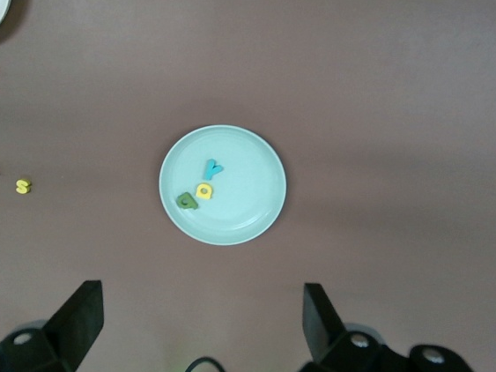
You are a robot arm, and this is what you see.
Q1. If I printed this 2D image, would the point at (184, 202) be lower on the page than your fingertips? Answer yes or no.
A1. No.

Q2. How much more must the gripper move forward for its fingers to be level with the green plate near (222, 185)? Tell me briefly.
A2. 39 centimeters forward.

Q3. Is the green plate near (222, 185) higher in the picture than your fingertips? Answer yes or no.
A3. Yes.

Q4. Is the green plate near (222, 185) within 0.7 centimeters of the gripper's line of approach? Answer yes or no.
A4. no

